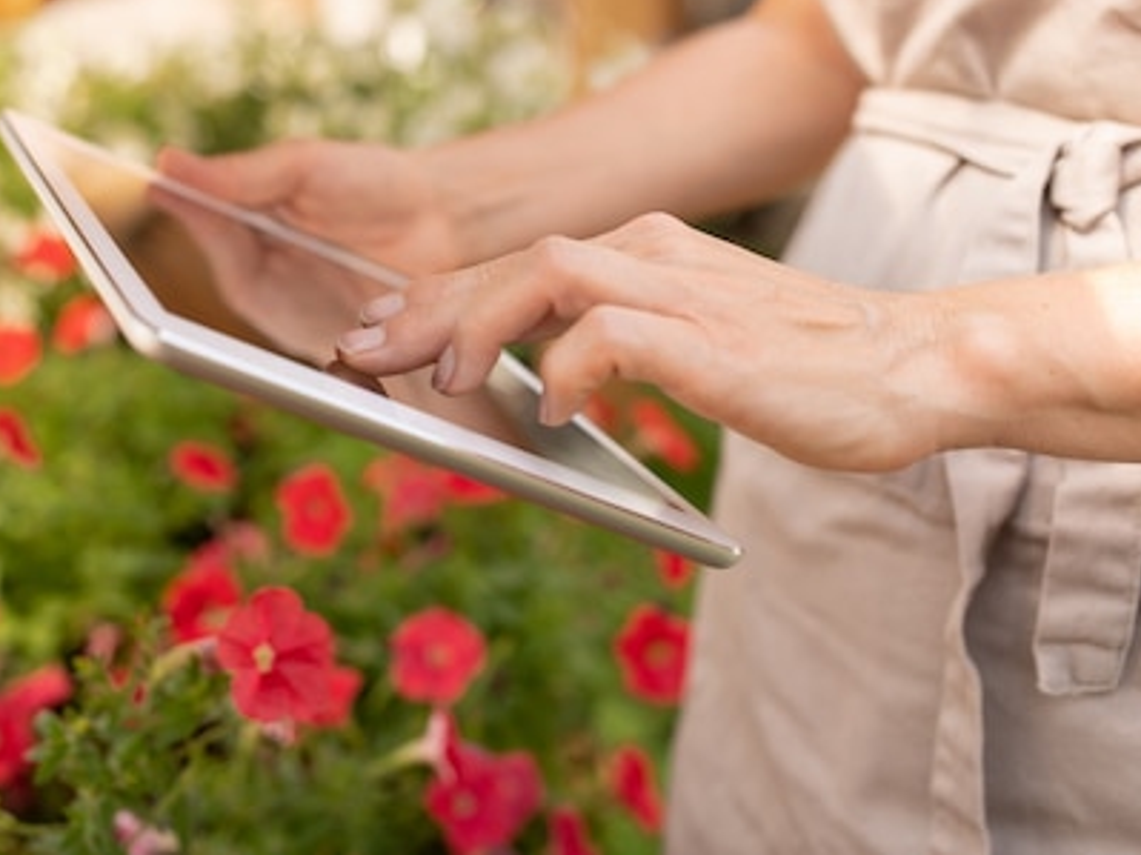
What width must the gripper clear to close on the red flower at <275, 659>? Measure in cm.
It measures about 4.4 centimetres.
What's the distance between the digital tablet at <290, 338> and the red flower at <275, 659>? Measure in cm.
Roughly 12.1 centimetres in a straight line.
